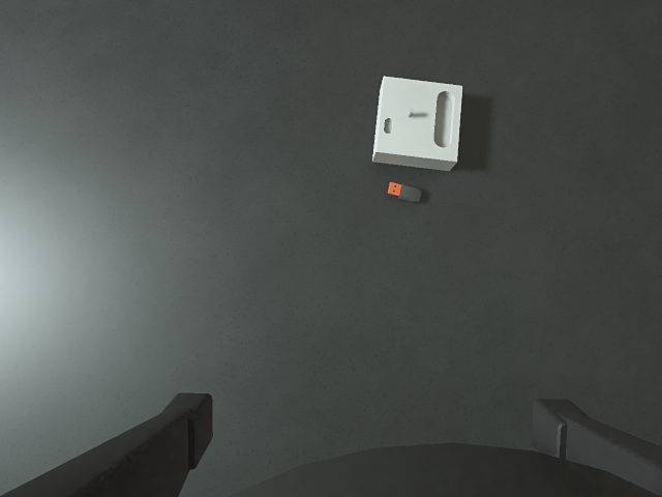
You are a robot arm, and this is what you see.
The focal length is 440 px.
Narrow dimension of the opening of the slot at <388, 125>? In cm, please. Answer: 0.8 centimetres
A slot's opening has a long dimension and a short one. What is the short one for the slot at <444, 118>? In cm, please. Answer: 1.8 centimetres
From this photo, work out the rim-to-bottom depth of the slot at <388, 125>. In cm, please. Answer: 0.4 centimetres
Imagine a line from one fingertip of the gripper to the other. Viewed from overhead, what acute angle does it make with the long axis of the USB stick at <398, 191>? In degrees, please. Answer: 15°
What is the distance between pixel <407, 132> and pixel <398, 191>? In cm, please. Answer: 5.8 centimetres
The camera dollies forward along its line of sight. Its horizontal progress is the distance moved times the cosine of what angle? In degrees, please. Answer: 80°
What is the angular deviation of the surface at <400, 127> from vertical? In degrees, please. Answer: 90°
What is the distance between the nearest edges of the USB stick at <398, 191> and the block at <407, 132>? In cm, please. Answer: 2.1 centimetres
